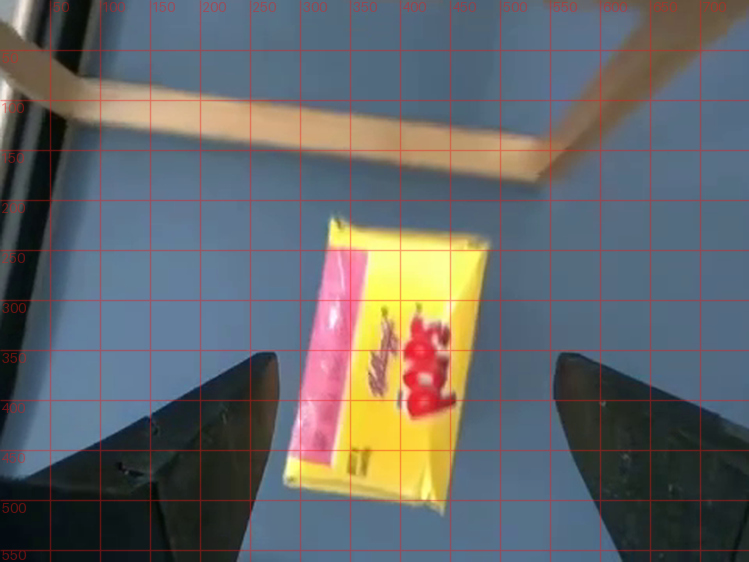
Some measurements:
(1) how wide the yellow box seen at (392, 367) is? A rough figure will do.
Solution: 4cm
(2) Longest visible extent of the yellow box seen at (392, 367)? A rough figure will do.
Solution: 7cm
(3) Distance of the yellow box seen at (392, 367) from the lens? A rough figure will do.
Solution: 12cm
